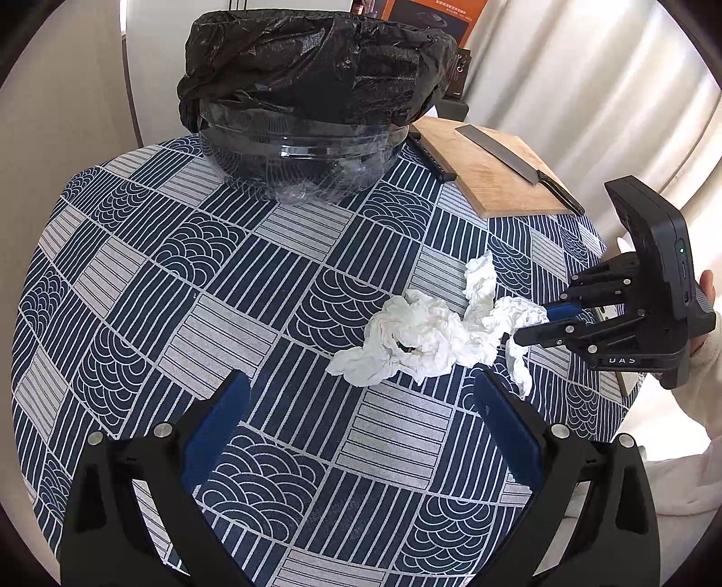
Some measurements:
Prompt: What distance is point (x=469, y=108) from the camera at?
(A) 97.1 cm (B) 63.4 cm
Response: A

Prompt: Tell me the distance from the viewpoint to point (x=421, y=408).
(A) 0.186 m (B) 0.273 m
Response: A

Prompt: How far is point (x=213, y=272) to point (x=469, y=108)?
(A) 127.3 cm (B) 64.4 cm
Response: A

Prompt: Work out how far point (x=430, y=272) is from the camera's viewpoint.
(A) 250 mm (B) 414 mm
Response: A

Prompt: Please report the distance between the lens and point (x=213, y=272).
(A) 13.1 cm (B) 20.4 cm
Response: B

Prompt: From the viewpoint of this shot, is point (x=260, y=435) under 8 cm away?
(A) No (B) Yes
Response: A

